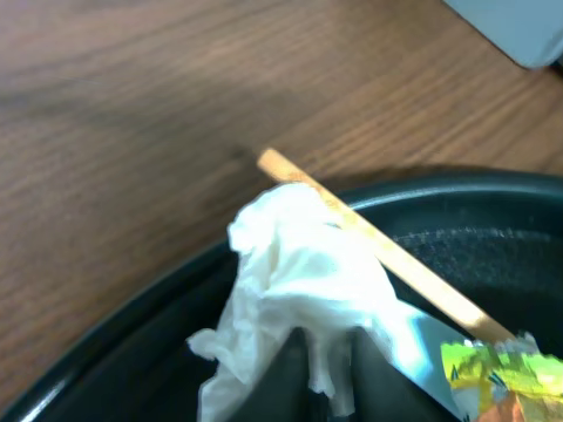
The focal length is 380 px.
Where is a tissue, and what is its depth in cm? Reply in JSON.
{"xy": [312, 285], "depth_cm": 9.0}
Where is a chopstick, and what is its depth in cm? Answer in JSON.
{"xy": [399, 261], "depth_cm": 11.6}
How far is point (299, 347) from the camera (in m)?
0.080
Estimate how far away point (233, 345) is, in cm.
10.0
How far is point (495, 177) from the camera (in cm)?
14.1
